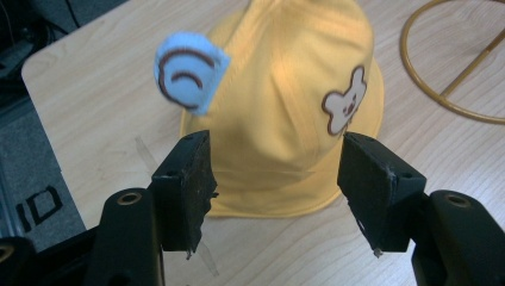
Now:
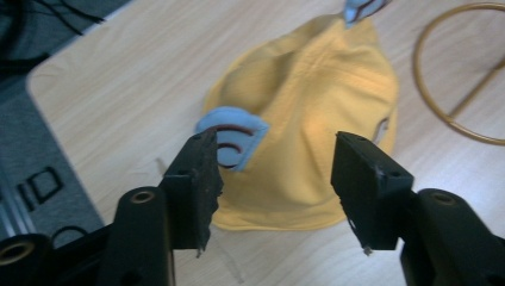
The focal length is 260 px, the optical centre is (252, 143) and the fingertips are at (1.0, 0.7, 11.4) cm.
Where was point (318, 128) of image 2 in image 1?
[289, 73]
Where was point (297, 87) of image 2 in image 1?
[259, 19]
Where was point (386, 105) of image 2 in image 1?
[360, 51]
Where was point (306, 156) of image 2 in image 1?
[276, 105]
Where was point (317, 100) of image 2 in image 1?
[286, 45]
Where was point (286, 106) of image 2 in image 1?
[248, 38]
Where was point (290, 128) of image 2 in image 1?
[255, 65]
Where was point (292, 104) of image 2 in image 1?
[255, 36]
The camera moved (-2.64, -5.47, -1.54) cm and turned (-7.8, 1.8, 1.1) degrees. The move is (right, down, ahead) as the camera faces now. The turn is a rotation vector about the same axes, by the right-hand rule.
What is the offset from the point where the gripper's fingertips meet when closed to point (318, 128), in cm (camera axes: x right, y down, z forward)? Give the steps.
In image 1: (289, 73)
Lens distortion: small
With the camera's turn undone = (289, 73) rotated by (7.8, -1.8, -1.1) degrees = (281, 33)
Shift in y = 33 - 128 = -95 px
Pixels from centre = 33 - 143 = -110 px
Depth = (focal length × move down - pixels from centre × move ahead) / shift = (260 × (-5.47) - (-110) × (-1.54)) / (-95) = (-1422.2 - 169.4) / (-95) = -1591.6 / (-95) = 16.8 cm
Right of the camera = (x - centre x) × depth / focal length = (318 - 252) × 16.8 / 260 = 4.3 cm
Down from the camera = (y - centre y) × depth / focal length = (128 - 143) × 16.8 / 260 = -1.0 cm
From the fingertips = (right, down, depth) - fingertips = (4.3, -1.0, 16.8) - (1.0, 0.7, 11.4) = (3.3, -1.7, 5.4) cm
Between the fingers? no
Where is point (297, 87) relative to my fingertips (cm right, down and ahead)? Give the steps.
In image 1: (259, 19)
Lens distortion: small
With the camera's turn undone = (259, 19) rotated by (7.8, -1.8, -1.1) degrees = (248, -28)
Shift in y = -28 - 87 = -115 px
Pixels from centre = -28 - 143 = -171 px
Depth = (focal length × move down - pixels from centre × move ahead) / shift = (260 × (-5.47) - (-171) × (-1.54)) / (-115) = (-1422.2 - 263.34) / (-115) = -1685.54 / (-115) = 14.7 cm
Right of the camera = (x - centre x) × depth / focal length = (297 - 252) × 14.7 / 260 = 2.5 cm
Down from the camera = (y - centre y) × depth / focal length = (87 - 143) × 14.7 / 260 = -3.2 cm
From the fingertips = (right, down, depth) - fingertips = (2.5, -3.2, 14.7) - (1.0, 0.7, 11.4) = (1.5, -3.9, 3.3) cm
Between the fingers? no
